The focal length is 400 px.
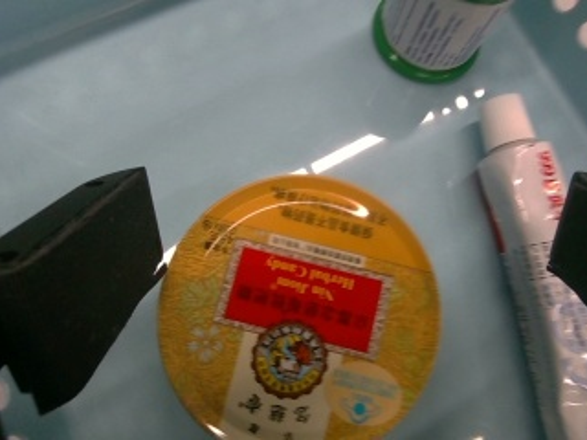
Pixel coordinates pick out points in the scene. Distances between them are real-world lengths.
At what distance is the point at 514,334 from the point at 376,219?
0.063 m

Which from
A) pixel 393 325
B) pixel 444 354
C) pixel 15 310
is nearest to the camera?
pixel 15 310

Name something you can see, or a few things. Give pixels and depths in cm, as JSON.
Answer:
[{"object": "small bottle", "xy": [439, 32], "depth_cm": 11.3}, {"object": "white tube", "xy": [545, 303], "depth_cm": 10.3}, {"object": "round yellow tin", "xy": [299, 307], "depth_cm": 9.7}]

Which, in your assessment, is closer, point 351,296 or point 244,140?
point 351,296

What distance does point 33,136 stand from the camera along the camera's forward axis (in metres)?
0.131

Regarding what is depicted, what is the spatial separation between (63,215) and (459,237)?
0.355ft

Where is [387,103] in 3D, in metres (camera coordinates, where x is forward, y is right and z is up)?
(0.133, 0.033, 0.040)

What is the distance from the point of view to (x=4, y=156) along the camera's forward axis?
0.425ft

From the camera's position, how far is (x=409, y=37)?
0.121m

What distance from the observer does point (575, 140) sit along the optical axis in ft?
0.432

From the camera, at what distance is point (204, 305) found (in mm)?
97

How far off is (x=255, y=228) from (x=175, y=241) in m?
0.037

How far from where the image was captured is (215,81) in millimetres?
135

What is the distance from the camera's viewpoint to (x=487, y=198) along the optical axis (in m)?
0.121

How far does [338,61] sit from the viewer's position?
136mm

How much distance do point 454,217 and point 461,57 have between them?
0.171 ft

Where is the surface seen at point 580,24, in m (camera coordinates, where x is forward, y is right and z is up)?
(0.118, 0.091, 0.062)

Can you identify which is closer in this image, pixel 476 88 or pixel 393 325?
pixel 393 325
